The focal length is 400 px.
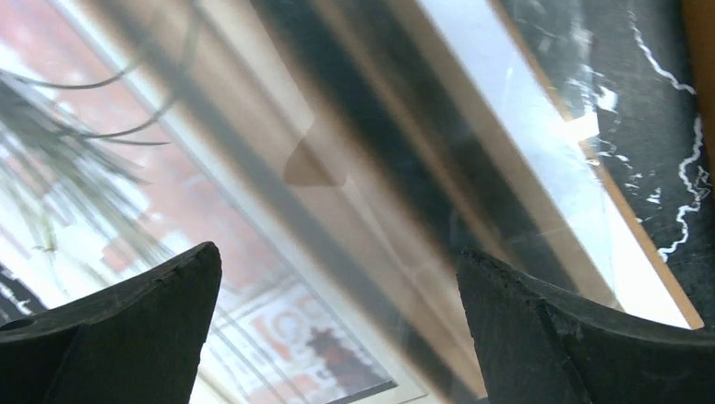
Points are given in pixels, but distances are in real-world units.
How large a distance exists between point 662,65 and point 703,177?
0.143 feet

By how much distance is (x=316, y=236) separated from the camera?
180mm

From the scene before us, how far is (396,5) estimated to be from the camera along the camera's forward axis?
0.433 feet

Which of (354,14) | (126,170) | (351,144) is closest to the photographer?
(354,14)

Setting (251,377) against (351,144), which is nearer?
(351,144)

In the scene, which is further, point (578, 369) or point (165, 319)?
point (165, 319)

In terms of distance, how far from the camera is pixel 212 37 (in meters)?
0.149

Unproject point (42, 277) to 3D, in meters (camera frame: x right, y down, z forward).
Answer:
(-0.196, 0.047, 0.239)

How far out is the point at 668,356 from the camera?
5.4 cm

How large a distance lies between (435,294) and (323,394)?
10.1cm

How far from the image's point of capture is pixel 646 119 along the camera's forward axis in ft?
0.445

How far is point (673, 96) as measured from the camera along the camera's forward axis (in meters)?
0.131

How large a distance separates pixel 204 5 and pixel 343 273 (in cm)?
12.4

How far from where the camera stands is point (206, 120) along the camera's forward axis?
16.6 centimetres

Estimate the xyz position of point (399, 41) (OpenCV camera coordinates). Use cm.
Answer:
(1.4, -5.5, 13.7)

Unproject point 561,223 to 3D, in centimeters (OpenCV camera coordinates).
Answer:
(7.7, 0.8, 15.3)

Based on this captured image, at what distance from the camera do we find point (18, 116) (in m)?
0.186

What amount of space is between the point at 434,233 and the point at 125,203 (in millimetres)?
152

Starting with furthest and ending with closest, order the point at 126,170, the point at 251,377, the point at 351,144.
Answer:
1. the point at 251,377
2. the point at 126,170
3. the point at 351,144

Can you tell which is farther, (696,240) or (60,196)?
(60,196)

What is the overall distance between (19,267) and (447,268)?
0.260m

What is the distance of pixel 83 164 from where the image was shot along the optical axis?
7.51 inches

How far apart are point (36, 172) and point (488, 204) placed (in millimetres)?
223
